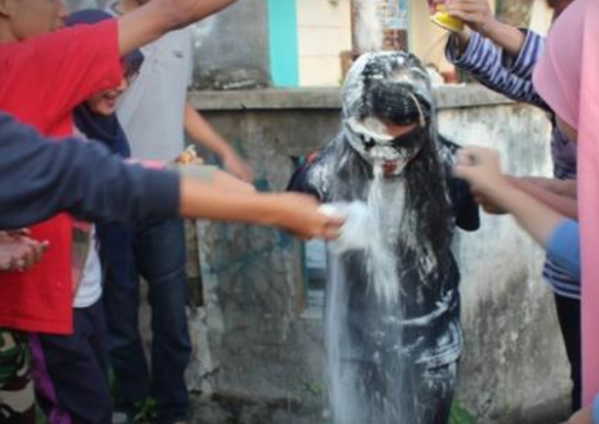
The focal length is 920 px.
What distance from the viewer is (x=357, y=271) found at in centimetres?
273

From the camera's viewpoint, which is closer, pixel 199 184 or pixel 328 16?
pixel 199 184

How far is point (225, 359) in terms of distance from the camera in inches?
169

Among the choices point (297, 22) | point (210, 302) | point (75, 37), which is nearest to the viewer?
point (75, 37)

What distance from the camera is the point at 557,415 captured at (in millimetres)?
4430

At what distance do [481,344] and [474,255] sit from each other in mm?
394

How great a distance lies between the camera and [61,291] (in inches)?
103

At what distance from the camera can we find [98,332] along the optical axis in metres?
2.93

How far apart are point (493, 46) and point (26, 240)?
1.61 metres

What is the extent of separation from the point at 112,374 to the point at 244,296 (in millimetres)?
721

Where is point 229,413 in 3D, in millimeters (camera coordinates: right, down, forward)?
(-329, 944, 4326)

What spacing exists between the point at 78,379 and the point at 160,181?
1163mm

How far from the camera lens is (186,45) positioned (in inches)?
152

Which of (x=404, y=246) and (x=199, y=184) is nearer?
(x=199, y=184)

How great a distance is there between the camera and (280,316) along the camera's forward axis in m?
4.10

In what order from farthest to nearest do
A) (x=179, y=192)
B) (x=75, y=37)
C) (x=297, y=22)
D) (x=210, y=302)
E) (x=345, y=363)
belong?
(x=297, y=22), (x=210, y=302), (x=345, y=363), (x=75, y=37), (x=179, y=192)

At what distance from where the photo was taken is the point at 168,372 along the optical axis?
3921 millimetres

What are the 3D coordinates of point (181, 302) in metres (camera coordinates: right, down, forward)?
(-0.50, 0.38, 3.90)

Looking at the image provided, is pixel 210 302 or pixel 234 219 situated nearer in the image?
pixel 234 219

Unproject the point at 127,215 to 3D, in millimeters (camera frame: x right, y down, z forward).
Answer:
(-344, 7, 1846)

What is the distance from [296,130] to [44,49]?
1.72 metres

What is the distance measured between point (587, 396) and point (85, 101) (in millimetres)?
1730

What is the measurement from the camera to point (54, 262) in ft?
8.55
